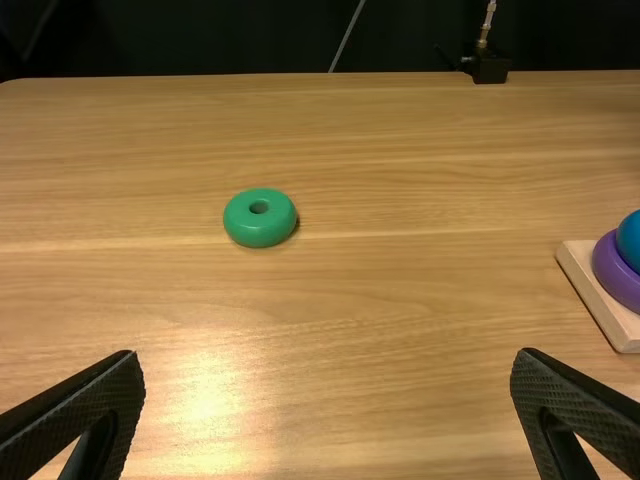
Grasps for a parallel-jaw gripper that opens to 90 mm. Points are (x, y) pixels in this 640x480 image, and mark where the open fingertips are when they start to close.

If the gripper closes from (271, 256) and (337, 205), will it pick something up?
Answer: No

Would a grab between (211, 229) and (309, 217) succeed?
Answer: Yes

